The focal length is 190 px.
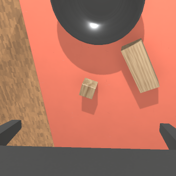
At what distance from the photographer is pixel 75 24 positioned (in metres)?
0.390

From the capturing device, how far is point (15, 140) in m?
1.655

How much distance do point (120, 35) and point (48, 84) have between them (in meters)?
0.243

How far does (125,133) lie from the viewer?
21.32 inches

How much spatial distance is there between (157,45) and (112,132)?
28.2 centimetres

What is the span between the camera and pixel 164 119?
19.27 inches

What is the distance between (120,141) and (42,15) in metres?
0.401

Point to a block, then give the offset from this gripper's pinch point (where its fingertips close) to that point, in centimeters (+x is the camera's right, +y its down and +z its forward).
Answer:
(140, 65), offset (11.1, -7.5, 26.0)

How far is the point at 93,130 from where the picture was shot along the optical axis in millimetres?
563

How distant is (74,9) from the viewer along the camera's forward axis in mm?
388

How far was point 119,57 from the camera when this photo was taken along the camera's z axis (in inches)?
16.93

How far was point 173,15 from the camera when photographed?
36.2cm

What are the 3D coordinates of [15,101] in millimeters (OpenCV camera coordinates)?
(-527, 99, 1425)

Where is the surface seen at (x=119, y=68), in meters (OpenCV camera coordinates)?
(0.075, -0.047, 0.444)

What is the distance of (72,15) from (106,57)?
118mm

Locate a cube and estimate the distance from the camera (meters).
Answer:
[88,88], 0.450 meters
